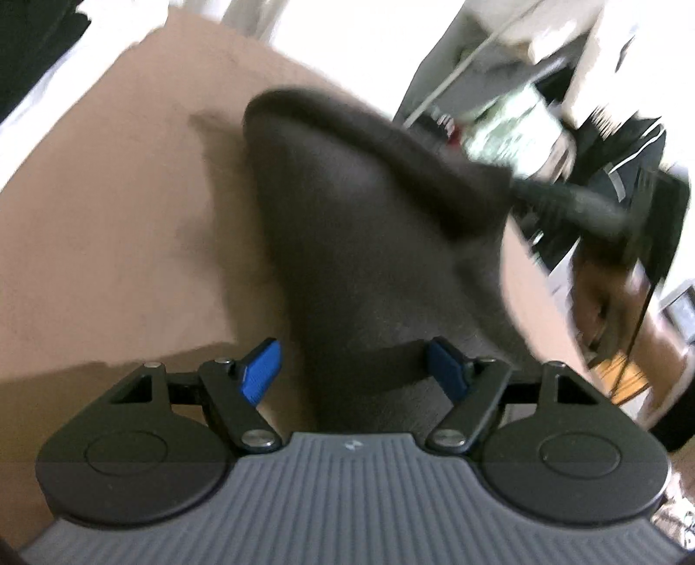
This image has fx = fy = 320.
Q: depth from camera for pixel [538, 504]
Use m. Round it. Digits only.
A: 0.04
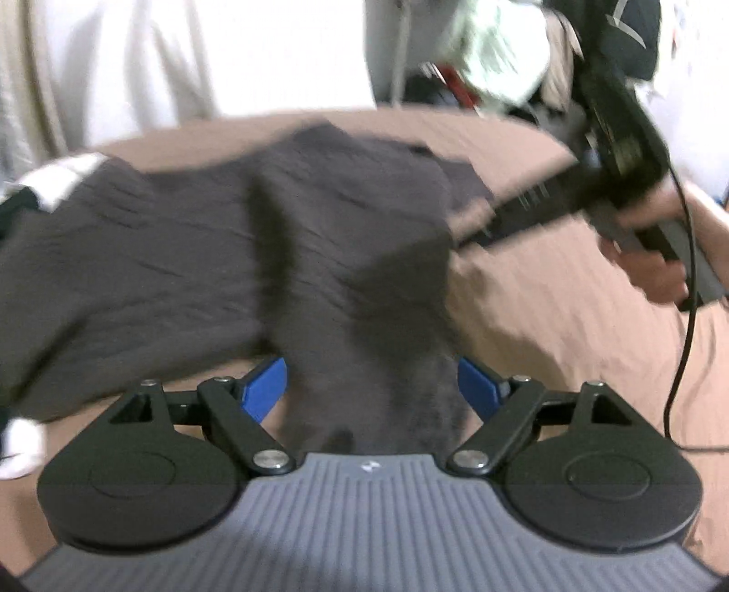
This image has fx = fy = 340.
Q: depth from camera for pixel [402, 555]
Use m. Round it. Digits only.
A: 0.04
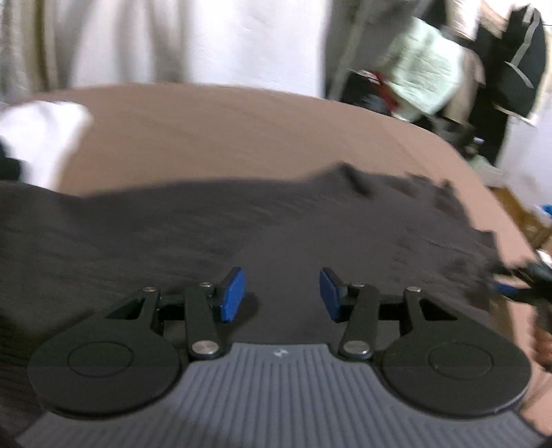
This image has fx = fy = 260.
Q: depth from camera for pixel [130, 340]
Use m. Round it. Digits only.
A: 0.06
